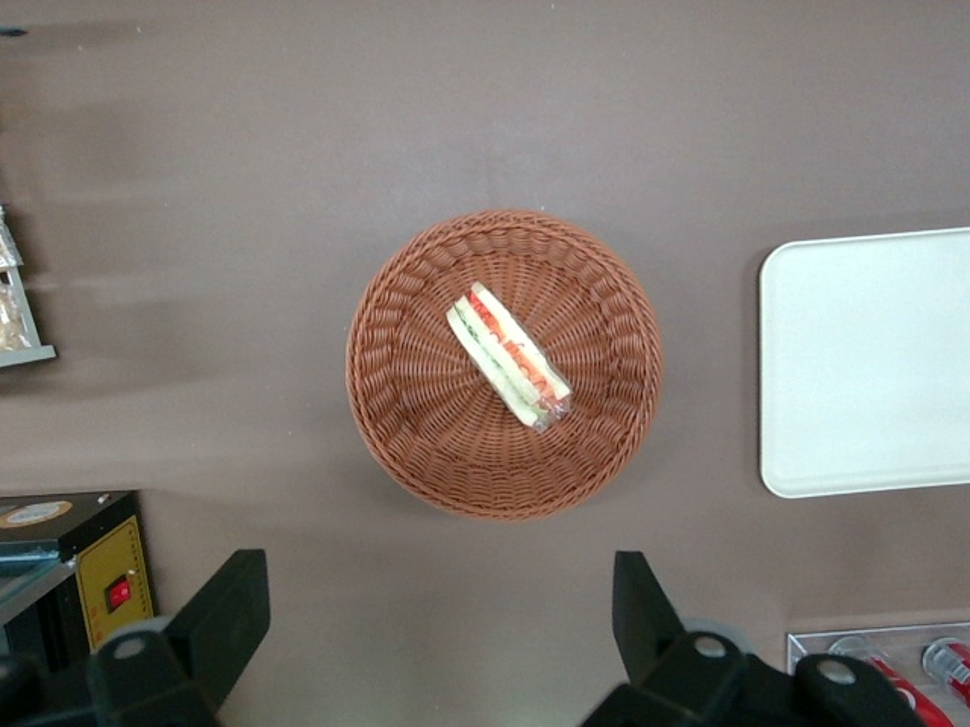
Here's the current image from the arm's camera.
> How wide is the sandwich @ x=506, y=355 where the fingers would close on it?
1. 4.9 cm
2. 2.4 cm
1
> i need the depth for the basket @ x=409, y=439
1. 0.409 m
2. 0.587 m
2
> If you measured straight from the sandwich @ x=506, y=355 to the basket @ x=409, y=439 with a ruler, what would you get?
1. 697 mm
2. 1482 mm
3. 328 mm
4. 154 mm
4
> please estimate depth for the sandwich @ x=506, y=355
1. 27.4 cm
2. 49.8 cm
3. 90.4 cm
2
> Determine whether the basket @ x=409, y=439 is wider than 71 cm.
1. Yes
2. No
2
